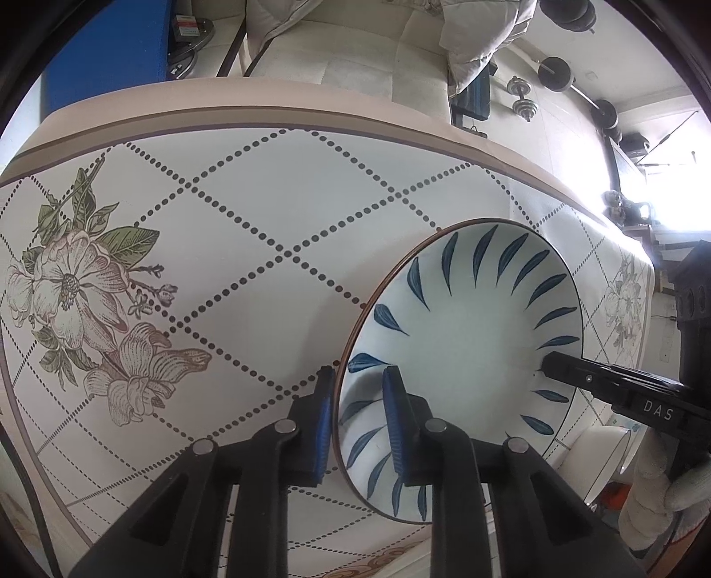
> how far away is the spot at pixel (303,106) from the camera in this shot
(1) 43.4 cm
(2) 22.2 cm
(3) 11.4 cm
3
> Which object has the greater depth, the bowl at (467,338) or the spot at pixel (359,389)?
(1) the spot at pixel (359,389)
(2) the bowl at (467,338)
2
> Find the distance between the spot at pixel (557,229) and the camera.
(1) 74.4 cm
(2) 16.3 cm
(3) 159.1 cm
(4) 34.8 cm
2
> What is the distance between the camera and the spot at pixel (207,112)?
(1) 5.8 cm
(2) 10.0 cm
2
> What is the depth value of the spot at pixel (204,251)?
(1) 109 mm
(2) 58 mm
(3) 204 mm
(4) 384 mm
1
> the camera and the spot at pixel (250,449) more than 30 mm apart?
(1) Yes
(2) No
1
